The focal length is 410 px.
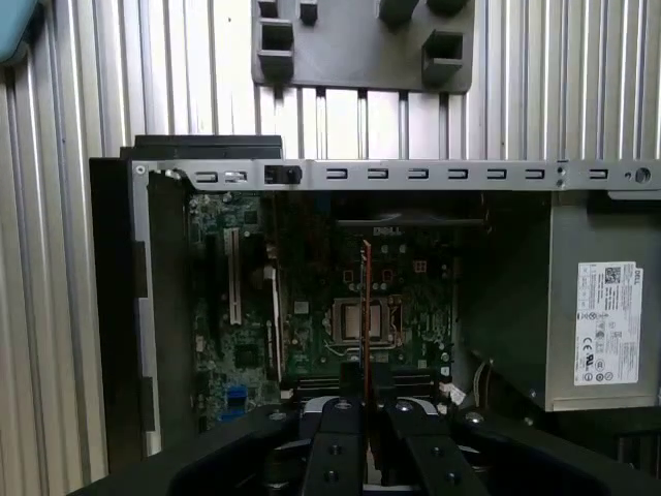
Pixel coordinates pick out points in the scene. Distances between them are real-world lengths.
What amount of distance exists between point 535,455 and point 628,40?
18.26 inches

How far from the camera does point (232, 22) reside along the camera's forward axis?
36.9 cm

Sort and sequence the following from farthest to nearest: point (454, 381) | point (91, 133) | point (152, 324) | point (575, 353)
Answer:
point (454, 381)
point (91, 133)
point (575, 353)
point (152, 324)

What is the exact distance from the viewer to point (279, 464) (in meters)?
0.103

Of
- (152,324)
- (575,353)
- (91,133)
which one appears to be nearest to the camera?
(152,324)

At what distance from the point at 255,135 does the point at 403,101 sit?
0.626ft

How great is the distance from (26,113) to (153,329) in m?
0.279

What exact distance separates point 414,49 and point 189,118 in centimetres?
21.8

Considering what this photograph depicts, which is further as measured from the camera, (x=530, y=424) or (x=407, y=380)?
(x=530, y=424)

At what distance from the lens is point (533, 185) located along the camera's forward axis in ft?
0.744

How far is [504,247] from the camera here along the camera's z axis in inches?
12.02

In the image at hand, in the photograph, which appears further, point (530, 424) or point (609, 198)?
point (530, 424)

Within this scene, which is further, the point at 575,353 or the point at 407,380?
the point at 407,380

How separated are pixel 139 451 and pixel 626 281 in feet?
1.010

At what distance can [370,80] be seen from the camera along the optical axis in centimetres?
37.7

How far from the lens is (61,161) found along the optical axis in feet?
1.210

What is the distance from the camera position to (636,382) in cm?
25.8

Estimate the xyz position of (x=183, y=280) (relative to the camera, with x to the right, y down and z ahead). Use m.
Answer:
(-0.123, 0.023, 0.339)

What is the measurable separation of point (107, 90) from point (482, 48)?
351 mm

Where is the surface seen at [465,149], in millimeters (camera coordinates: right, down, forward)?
(129, -99, 392)

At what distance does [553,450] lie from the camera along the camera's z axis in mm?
90

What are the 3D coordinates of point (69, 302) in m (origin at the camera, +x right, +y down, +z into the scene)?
(-0.246, 0.047, 0.380)

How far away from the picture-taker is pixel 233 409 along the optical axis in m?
0.385
